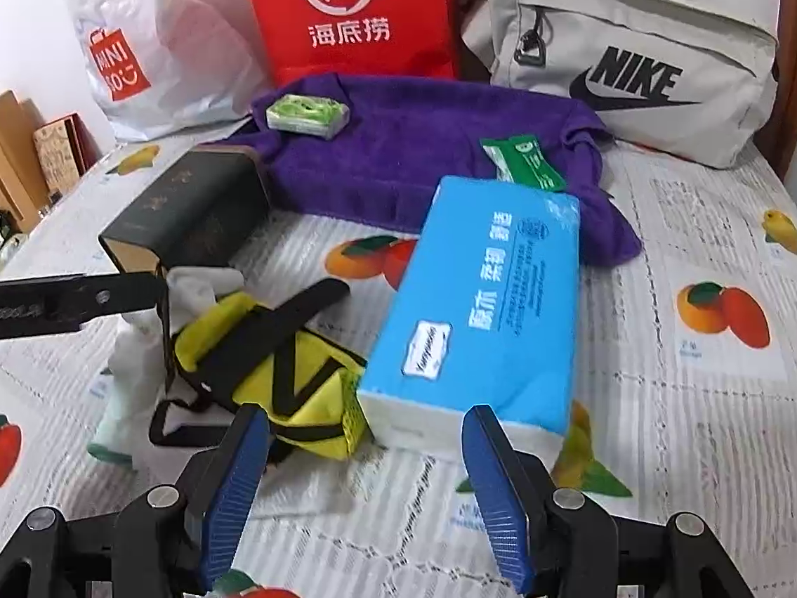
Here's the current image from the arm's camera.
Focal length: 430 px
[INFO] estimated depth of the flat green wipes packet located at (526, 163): 0.331 metres
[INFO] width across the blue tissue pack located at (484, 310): 0.086 metres
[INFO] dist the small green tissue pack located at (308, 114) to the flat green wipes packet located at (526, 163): 0.223 metres
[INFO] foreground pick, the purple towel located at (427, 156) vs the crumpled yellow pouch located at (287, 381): The crumpled yellow pouch
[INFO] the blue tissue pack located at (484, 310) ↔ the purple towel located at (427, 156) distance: 0.231 metres
